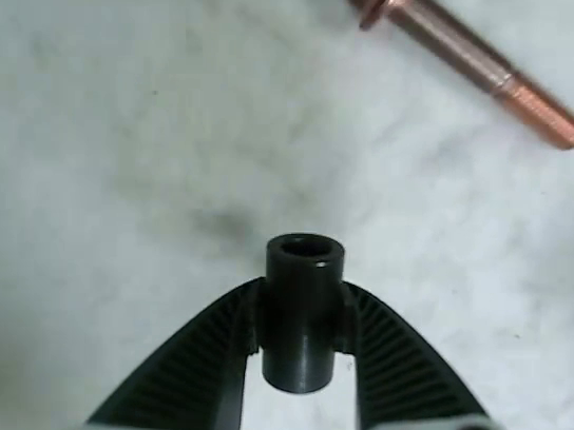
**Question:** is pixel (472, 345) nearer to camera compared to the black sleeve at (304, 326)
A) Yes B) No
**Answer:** B

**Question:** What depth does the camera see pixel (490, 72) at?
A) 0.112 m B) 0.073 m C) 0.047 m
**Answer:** A

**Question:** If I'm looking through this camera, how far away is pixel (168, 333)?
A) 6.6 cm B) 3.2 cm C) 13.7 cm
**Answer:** C

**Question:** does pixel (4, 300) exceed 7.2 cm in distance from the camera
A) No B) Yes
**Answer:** B

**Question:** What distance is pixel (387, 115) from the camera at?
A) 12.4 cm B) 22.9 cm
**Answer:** A

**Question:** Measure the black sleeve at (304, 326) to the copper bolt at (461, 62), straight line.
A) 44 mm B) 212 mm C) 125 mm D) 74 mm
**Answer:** D

